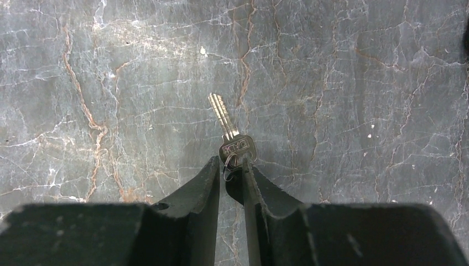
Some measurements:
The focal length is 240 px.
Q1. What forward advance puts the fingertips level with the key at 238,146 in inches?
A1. 0.5

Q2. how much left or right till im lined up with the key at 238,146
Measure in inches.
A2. right: 0.2

